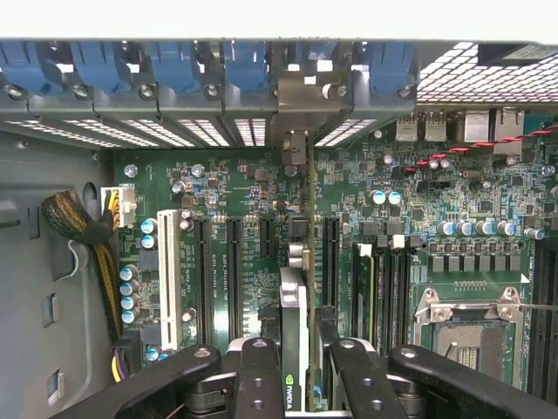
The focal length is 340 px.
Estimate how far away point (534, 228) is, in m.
0.23
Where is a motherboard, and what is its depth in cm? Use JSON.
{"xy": [425, 250], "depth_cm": 22.5}
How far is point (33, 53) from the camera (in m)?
0.09
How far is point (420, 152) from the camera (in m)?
0.22
